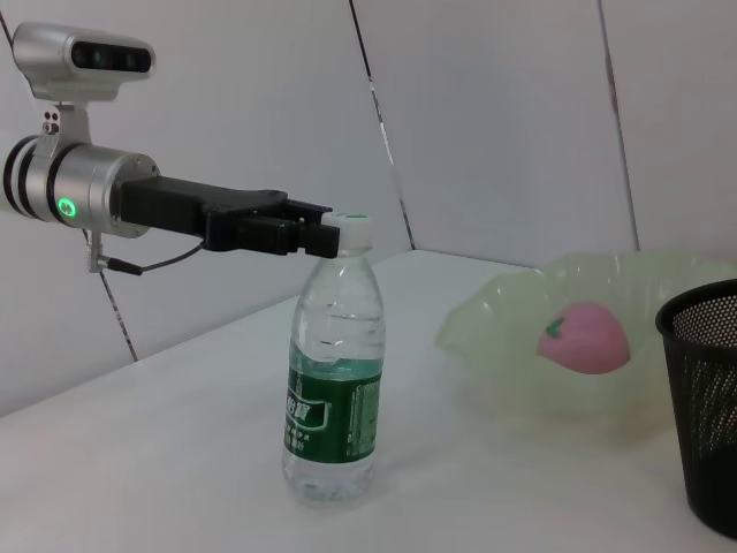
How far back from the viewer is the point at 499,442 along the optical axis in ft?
1.53

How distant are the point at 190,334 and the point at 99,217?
1.523ft

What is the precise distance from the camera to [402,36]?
83.3 cm

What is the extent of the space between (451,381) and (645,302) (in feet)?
0.55

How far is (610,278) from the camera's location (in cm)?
58.8

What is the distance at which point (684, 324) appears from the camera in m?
0.36

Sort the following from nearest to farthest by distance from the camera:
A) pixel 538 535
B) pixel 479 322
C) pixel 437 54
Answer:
pixel 538 535 → pixel 479 322 → pixel 437 54

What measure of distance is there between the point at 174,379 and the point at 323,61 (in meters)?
0.44

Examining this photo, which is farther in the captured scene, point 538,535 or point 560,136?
point 560,136

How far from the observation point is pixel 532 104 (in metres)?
0.69

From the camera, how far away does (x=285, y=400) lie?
62.0cm

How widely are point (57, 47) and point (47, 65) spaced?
1.2 centimetres

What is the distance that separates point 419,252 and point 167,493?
55.2cm

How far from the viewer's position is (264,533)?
43.5 centimetres

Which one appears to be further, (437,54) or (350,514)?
(437,54)

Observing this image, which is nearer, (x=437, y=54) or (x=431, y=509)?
(x=431, y=509)

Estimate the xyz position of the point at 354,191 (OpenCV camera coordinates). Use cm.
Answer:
(-3.0, -11.7, 94.6)

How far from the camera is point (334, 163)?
3.036 ft

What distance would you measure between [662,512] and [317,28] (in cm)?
71.2

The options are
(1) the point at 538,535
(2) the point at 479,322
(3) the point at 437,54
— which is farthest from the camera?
(3) the point at 437,54

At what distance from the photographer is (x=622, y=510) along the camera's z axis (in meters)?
0.37

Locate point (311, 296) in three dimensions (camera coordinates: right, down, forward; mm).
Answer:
(-39, 11, 421)

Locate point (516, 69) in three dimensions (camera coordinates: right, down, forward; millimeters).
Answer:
(139, -207, 695)
